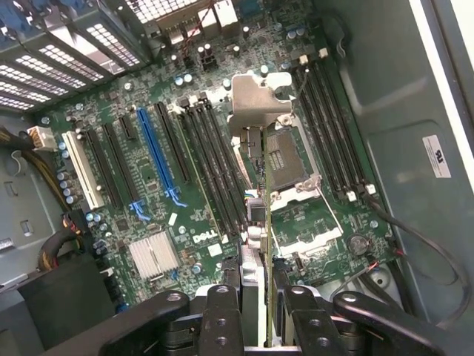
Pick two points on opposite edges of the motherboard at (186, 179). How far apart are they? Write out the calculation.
Real size ~ 30.8 cm
Endpoints: (83, 213), (356, 126)
Apparent size = sqrt((356 - 83)**2 + (213 - 126)**2) = 287 px
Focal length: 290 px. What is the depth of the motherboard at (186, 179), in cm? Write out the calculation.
Distance = focal length * real size / apparent size = 290 * 30.8 / 287 = 31.1 cm
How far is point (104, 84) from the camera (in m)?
0.313
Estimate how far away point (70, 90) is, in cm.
30.0
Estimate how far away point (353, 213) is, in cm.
30.8
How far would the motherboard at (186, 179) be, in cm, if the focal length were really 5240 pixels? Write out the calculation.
Distance = focal length * real size / apparent size = 5240 * 30.8 / 287 = 562.3 cm
